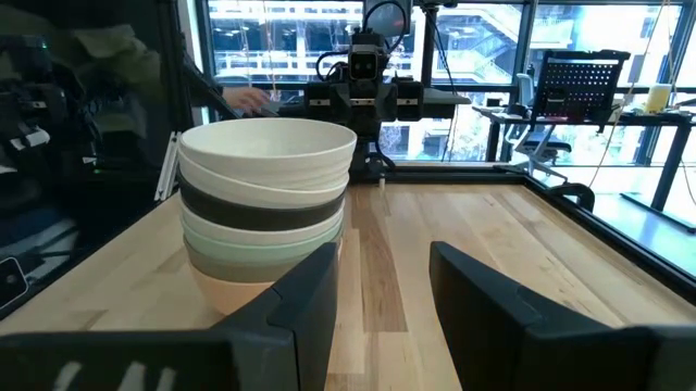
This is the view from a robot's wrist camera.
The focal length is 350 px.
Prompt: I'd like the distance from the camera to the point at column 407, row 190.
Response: 73.2 centimeters

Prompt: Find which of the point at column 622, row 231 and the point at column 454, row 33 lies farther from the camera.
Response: the point at column 454, row 33

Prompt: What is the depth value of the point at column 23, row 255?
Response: 39.3 centimeters

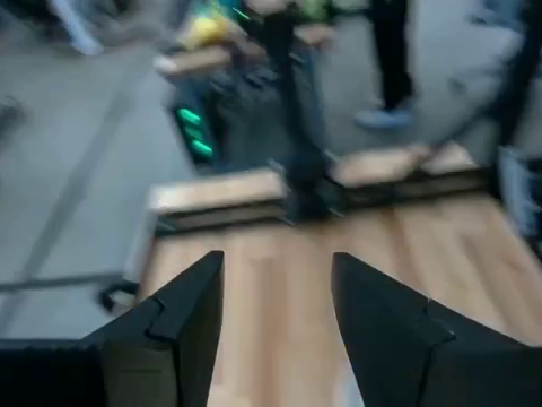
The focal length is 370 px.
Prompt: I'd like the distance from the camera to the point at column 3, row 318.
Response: 188.6 centimeters

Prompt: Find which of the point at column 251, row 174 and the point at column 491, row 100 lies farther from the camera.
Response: the point at column 251, row 174

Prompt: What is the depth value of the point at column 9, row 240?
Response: 235.9 centimeters

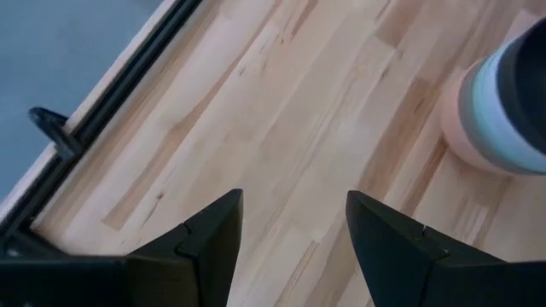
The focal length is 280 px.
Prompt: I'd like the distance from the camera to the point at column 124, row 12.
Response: 130.0 centimeters

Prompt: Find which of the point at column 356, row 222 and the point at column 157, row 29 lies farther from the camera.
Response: the point at column 157, row 29

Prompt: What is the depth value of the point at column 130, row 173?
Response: 35.6 centimeters

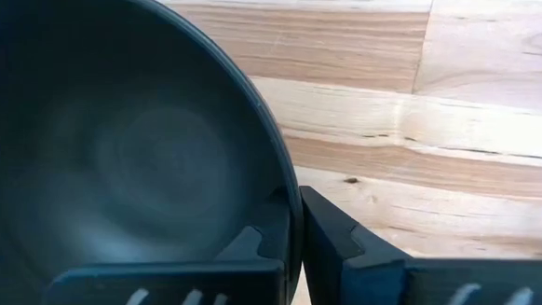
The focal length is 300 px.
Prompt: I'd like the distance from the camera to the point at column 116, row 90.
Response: 12.7 centimeters

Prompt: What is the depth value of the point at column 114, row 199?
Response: 14.5 centimeters

